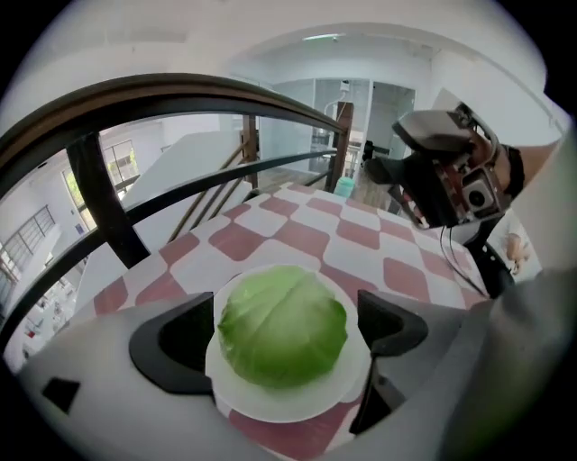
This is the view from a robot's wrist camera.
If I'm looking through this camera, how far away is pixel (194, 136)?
approx. 129.4 centimetres
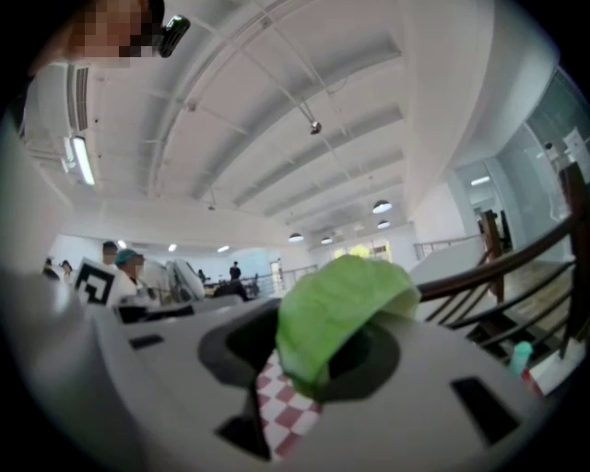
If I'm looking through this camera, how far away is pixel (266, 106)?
approx. 191.9 centimetres
